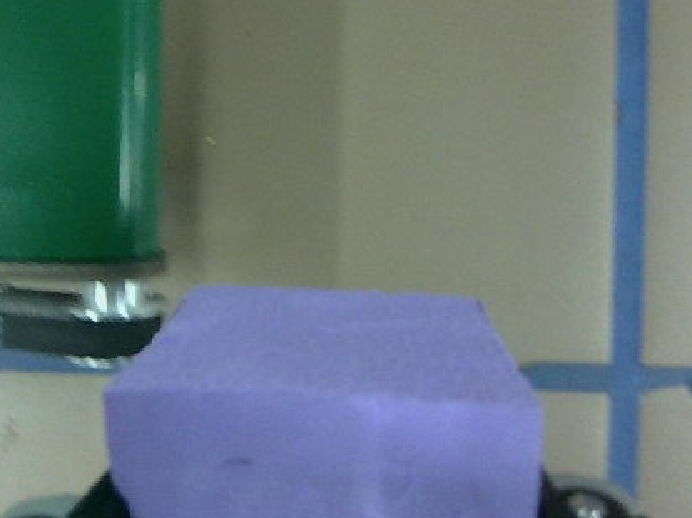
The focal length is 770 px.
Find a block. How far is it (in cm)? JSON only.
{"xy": [321, 421], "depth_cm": 12.2}
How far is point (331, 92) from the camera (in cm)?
26.7
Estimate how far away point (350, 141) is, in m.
0.27
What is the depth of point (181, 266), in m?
0.28
